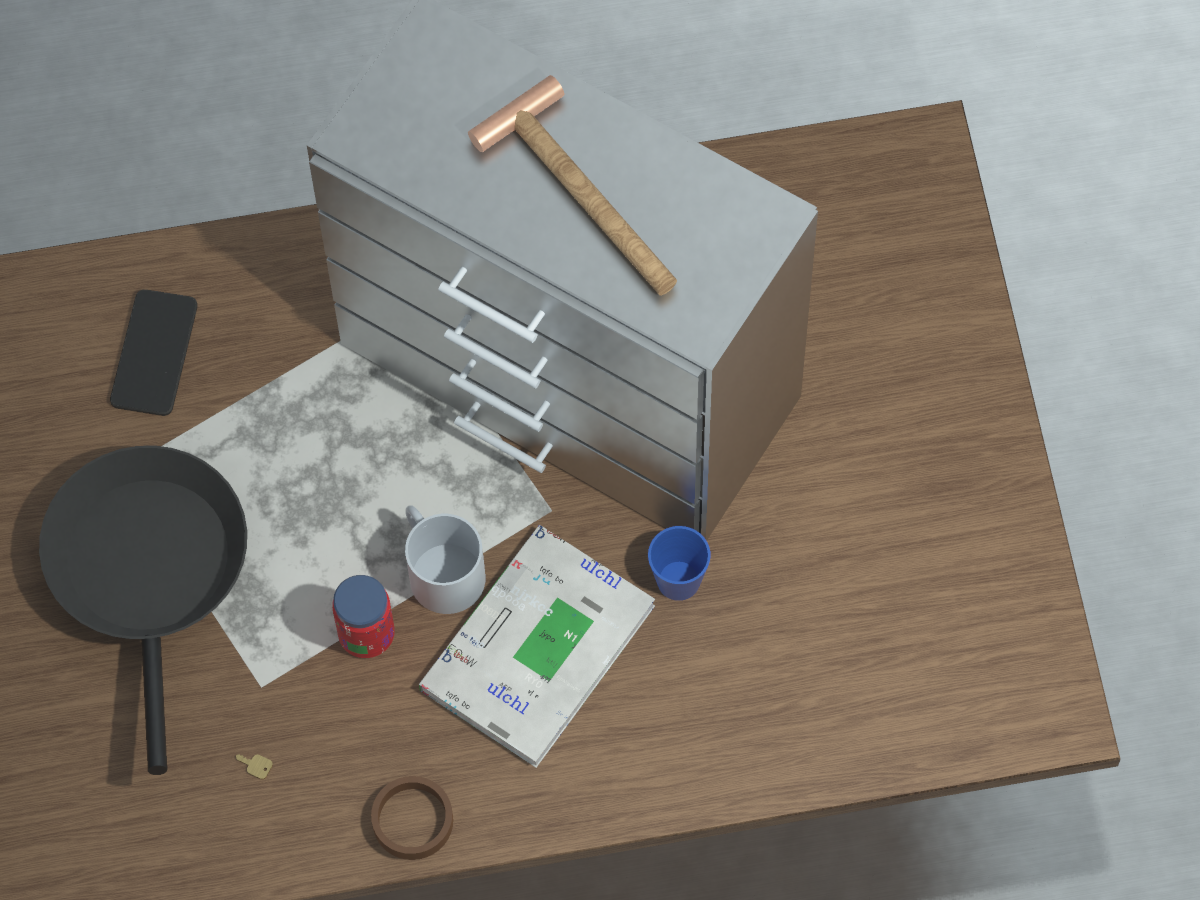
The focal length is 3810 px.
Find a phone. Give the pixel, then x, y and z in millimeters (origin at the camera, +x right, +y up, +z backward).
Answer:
[153, 352], at (-529, 116, -4511)

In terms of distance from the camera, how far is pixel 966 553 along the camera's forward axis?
4.408 metres

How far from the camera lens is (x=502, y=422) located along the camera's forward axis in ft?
14.522

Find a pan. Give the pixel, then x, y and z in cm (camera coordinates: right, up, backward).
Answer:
(144,555), at (-52.8, -12.2, -441.4)

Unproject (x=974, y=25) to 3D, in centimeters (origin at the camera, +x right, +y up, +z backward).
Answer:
(53.8, 61.0, -547.1)

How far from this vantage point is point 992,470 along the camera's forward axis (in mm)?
4448

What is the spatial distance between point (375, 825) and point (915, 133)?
1087 millimetres

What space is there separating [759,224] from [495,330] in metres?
0.341

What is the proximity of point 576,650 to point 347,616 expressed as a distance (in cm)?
27.0

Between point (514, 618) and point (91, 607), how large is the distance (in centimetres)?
49.0

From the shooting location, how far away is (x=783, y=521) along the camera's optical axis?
4426 millimetres

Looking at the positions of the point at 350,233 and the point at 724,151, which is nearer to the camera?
the point at 350,233

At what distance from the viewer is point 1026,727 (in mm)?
4324

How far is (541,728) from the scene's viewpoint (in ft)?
14.127

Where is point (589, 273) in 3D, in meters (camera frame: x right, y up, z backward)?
(-0.011, 0.186, -4.017)

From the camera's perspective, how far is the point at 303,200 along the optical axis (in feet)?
17.628

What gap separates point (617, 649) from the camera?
4.342 meters

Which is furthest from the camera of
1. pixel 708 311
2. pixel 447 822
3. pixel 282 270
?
pixel 282 270
